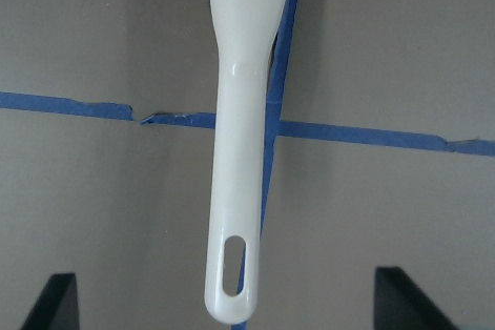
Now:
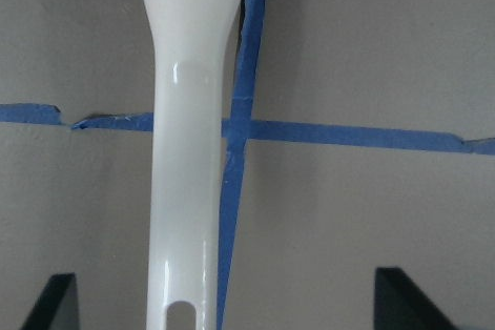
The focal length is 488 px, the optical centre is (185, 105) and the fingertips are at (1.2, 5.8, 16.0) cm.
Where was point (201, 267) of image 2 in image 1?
[250, 213]
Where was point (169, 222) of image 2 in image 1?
[228, 179]
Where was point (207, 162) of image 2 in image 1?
[257, 138]
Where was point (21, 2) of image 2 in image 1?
[111, 25]
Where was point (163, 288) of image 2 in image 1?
[222, 226]
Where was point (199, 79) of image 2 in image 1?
[252, 76]
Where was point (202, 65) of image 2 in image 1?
[254, 65]
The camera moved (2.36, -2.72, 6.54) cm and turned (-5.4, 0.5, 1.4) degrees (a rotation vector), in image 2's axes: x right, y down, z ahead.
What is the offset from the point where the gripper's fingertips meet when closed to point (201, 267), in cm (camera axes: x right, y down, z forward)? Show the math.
Match in image 1: (250, 213)
Lens distortion: small
Without the rotation = (250, 213) rotated by (5.4, -0.5, -1.4) degrees = (247, 164)
Parallax in y = 164 − 267 = -103 px
Pixels from centre = 164 − 105 = 59 px
Depth = (focal length × move down − pixels from centre × move ahead) / parallax = (488 × (-2.72) − 59 × 6.54) / (-103) = (-1327.36 − 385.86) / (-103) = -1713.22 / (-103) = 16.6 cm
Right of the camera = (x − centre x) × depth / focal length = (201 − 185) × 16.6 / 488 = 0.5 cm
Down from the camera = (y − centre y) × depth / focal length = (267 − 105) × 16.6 / 488 = 5.5 cm
Offset = (right, down, depth) − fingertips = (0.5, 5.5, 16.6) − (1.2, 5.8, 16.0) = (-0.7, -0.3, 0.6) cm
If I closed now, would that point be between the fingertips? maybe
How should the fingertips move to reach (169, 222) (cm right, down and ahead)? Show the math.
Match in image 1: (228, 179)
Lens distortion: small
Without the rotation = (228, 179) rotated by (5.4, -0.5, -1.4) degrees = (225, 131)
Parallax in y = 131 − 222 = -91 px
Pixels from centre = 131 − 105 = 26 px
Depth = (focal length × move down − pixels from centre × move ahead) / parallax = (488 × (-2.72) − 26 × 6.54) / (-91) = (-1327.36 − 170.04) / (-91) = -1497.4 / (-91) = 16.5 cm
Right of the camera = (x − centre x) × depth / focal length = (169 − 185) × 16.5 / 488 = -0.5 cm
Down from the camera = (y − centre y) × depth / focal length = (222 − 105) × 16.5 / 488 = 4.0 cm
Offset = (right, down, depth) − fingertips = (-0.5, 4.0, 16.5) − (1.2, 5.8, 16.0) = (-1.7, -1.8, 0.5) cm
If I closed now, would that point be between the fingertips? no
